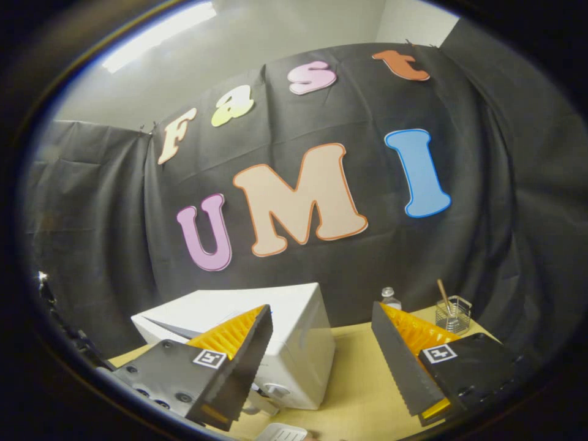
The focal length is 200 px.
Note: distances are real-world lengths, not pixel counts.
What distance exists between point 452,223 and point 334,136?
0.477 meters

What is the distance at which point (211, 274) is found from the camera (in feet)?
2.337

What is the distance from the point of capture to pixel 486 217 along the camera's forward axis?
401 millimetres

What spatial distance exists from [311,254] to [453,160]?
22.29 inches

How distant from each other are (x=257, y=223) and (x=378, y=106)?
605 mm

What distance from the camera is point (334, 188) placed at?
0.554 meters

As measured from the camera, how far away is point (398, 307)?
375 mm

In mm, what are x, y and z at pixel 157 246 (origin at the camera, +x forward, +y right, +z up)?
(842, -722, -144)

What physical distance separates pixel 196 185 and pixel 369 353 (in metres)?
0.883

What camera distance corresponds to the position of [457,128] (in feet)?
1.379

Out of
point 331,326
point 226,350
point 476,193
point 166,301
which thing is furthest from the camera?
point 166,301

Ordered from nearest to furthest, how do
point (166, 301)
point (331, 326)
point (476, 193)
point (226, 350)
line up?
1. point (226, 350)
2. point (476, 193)
3. point (331, 326)
4. point (166, 301)

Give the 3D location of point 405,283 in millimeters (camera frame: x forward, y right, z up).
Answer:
(492, 327, -214)

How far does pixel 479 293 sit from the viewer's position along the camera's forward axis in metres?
0.403

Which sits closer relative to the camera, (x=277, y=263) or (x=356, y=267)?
(x=356, y=267)

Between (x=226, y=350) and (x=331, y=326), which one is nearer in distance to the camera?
(x=226, y=350)

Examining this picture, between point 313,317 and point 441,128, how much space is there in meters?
0.725

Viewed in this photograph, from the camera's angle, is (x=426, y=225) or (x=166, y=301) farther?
(x=166, y=301)

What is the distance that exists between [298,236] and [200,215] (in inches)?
16.56

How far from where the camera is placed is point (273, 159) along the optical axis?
621 mm

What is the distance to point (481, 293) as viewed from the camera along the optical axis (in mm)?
400

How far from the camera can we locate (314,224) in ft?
1.873

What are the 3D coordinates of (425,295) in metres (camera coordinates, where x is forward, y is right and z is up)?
(0.470, 0.402, -0.267)
